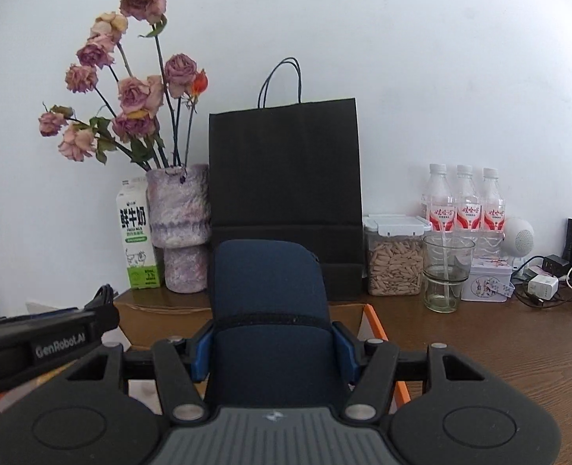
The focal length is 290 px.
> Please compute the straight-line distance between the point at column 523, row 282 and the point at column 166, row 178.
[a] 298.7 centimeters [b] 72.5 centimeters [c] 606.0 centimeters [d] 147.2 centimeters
[b]
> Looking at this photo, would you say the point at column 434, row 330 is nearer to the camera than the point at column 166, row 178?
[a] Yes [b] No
[a]
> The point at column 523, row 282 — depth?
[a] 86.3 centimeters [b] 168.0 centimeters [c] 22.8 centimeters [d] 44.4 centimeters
[d]
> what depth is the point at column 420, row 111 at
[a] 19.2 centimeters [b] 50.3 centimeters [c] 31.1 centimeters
[b]
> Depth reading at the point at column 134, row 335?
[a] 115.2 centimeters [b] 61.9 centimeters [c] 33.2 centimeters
[c]
